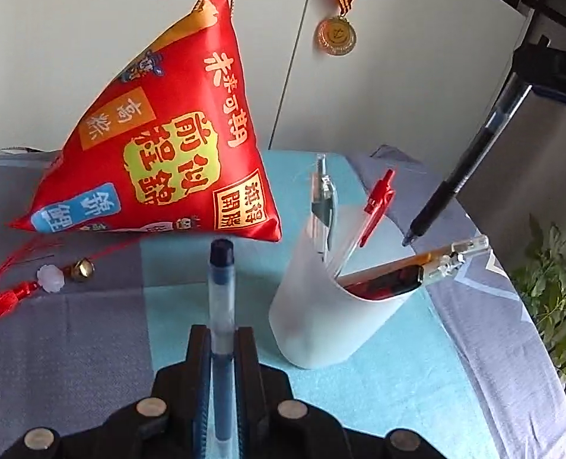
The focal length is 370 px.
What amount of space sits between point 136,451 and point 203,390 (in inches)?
1.12

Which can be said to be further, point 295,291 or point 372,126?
point 372,126

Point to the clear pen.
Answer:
(222, 298)

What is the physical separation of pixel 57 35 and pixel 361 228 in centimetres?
48.0

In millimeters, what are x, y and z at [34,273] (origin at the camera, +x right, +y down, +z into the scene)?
(-184, 32, 225)

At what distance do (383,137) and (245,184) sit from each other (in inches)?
21.59

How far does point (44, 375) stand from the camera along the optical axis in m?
0.180

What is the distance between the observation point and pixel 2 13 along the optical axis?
1.061 ft

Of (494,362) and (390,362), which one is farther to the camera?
(494,362)

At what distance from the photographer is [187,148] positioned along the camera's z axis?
0.220 metres

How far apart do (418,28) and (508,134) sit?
0.400 m

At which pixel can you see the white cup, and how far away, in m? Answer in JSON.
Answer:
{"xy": [329, 315], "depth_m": 0.196}

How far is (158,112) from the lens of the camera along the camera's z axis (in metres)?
0.206

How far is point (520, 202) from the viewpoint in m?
0.745

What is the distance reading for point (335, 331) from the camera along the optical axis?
206 mm

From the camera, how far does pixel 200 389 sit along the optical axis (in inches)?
3.24

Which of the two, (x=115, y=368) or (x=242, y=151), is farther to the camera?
(x=242, y=151)

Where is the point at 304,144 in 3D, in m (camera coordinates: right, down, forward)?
(0.044, -0.162, 0.687)

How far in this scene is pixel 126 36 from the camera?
1.411 ft
